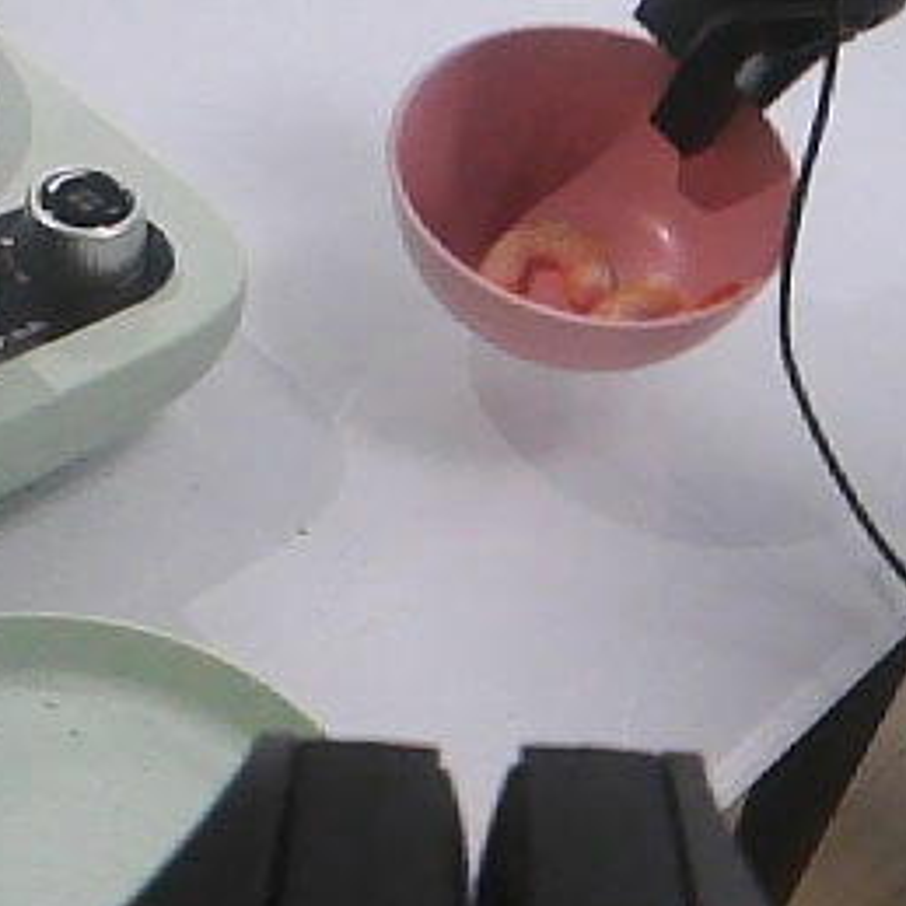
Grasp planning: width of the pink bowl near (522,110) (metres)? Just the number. 0.134
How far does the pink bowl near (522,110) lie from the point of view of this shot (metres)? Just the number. 0.593
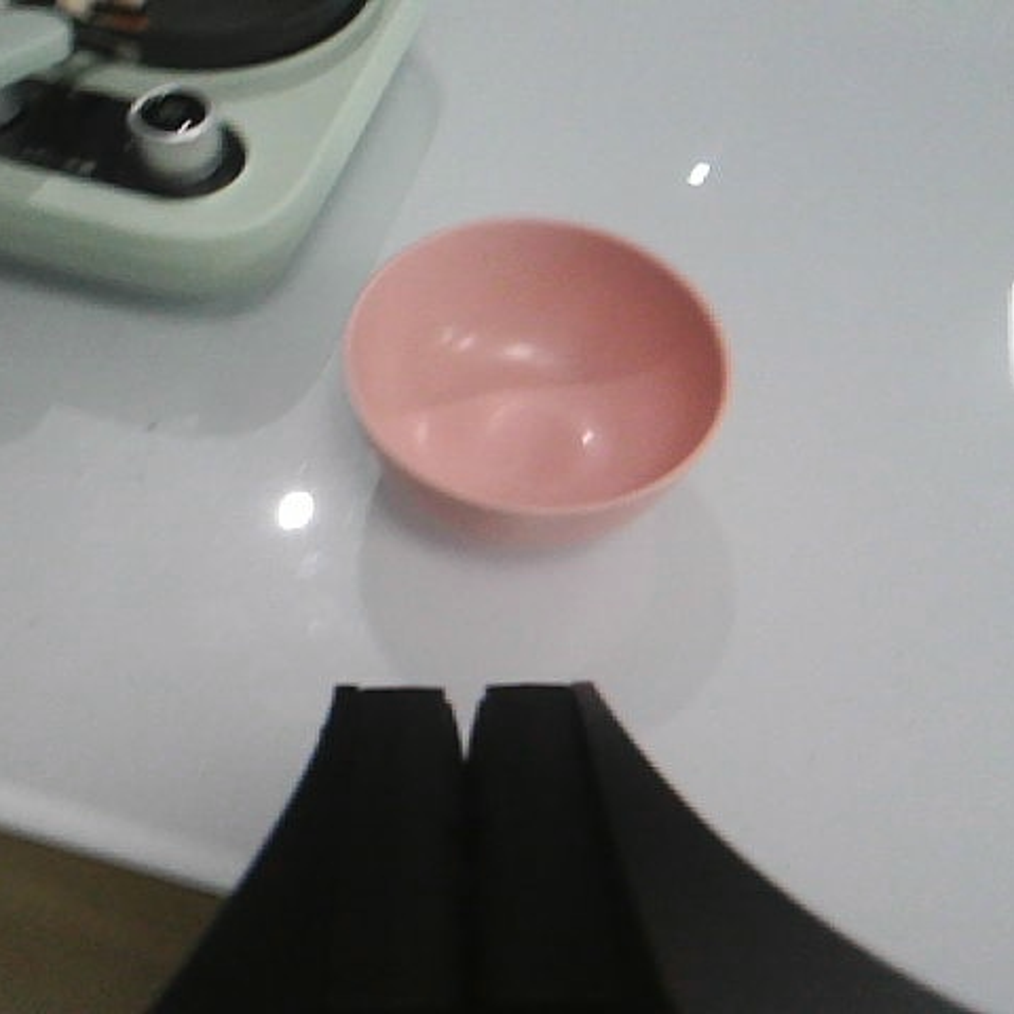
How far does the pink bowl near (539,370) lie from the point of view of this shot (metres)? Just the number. 0.404
